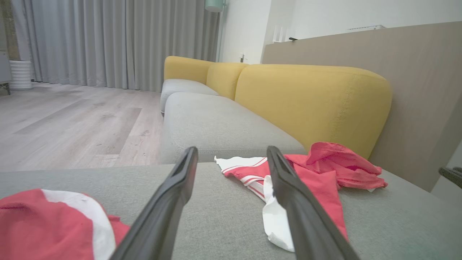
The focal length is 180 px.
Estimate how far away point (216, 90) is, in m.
2.125
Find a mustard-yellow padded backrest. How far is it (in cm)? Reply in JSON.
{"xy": [325, 102], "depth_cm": 72.1}
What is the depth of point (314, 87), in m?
0.774
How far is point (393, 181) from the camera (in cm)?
47.7
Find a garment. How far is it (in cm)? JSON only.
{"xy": [58, 226], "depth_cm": 15.1}
